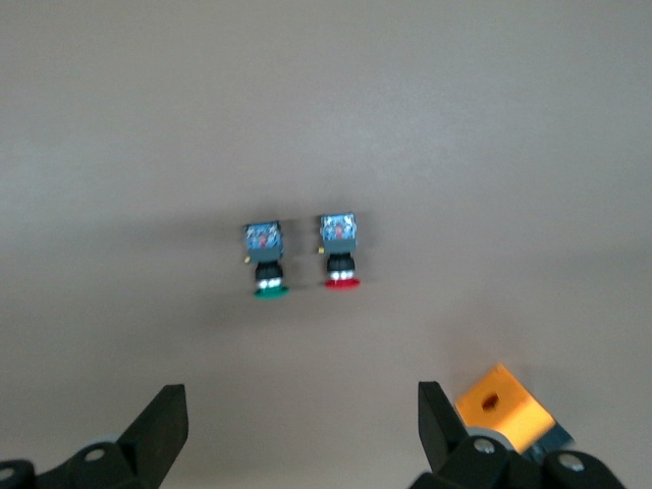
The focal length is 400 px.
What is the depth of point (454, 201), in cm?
41.5
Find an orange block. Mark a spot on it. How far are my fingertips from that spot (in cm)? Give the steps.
Where the fingertips would meet: pixel (302, 389), depth: about 16.4 cm
Orange block: pixel (499, 404), depth: about 39.9 cm
Ahead = object depth - fingertip depth = 39.9 - 16.4 = 23.5 cm
Right of the fingertips: about 18.6 cm
Down from the fingertips: about 10.2 cm
Distance = sqrt(ahead^2 + right^2 + down^2) = sqrt(23.5^2 + 18.6^2 + 10.2^2) = 31.7 cm
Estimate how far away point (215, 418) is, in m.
0.460
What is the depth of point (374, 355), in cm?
44.5
